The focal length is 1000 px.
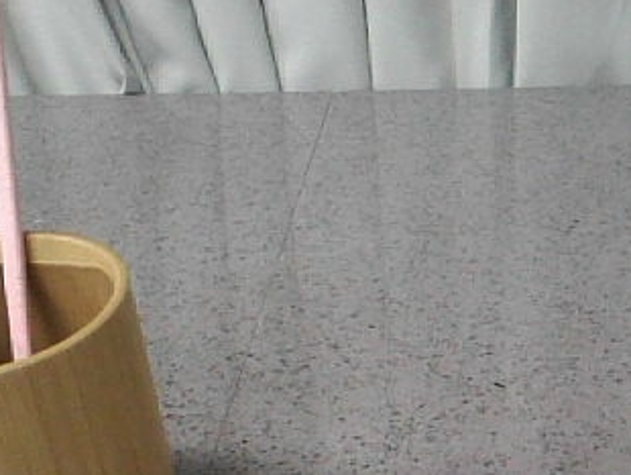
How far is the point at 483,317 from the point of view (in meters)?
0.50

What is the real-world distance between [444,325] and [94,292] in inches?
8.43

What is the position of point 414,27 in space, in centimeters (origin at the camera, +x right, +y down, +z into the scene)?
(7.4, -15.5, 75.0)

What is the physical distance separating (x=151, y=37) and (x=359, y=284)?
32.8 cm

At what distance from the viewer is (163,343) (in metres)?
0.51

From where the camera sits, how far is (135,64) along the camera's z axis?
79.9 centimetres

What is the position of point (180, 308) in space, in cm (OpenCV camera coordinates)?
(-7.1, 3.8, 53.8)

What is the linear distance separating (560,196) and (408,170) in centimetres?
10.5

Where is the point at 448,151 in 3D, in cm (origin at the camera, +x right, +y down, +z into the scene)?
(9.0, -5.8, 67.3)

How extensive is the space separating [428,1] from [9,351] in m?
0.48

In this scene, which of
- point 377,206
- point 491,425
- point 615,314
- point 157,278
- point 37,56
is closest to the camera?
point 491,425

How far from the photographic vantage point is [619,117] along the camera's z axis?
2.279 feet

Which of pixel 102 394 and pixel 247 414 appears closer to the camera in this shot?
pixel 102 394

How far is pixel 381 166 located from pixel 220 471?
290 mm

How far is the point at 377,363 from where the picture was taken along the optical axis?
47.7cm

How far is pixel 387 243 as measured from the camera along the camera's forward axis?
0.58 m

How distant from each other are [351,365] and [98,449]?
193 mm

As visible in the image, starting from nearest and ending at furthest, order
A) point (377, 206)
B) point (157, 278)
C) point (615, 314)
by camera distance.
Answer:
point (615, 314) → point (157, 278) → point (377, 206)

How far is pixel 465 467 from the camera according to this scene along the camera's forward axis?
1.344 ft

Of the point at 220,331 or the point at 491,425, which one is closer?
the point at 491,425

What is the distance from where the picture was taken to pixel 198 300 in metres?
0.54

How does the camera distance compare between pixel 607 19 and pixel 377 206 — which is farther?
pixel 607 19

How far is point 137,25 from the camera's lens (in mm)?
777
